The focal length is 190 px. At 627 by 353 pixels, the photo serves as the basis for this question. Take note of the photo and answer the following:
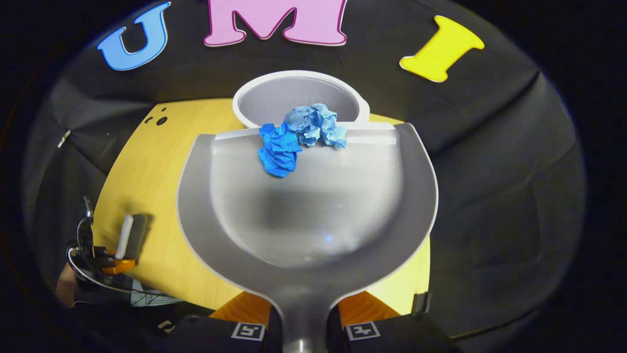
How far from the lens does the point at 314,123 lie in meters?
0.15

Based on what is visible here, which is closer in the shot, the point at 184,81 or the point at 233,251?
the point at 233,251

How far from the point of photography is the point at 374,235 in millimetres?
131

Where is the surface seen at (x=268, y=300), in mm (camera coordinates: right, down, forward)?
(-24, 78, 82)

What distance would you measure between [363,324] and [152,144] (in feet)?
2.17

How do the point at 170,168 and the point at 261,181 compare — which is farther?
the point at 170,168

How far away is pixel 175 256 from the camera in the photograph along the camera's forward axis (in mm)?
282

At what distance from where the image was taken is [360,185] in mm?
151

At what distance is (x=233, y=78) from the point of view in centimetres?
44.2

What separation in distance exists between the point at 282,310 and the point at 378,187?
0.404ft

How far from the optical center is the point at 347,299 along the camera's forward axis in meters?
0.09

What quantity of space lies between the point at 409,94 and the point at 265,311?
56.7 cm

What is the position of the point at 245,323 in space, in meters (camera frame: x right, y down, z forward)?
(-0.030, 0.073, 0.055)

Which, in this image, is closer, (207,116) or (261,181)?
(261,181)

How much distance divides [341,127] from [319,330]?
0.542ft

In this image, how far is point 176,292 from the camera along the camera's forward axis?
239mm

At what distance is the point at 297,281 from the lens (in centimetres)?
10.5
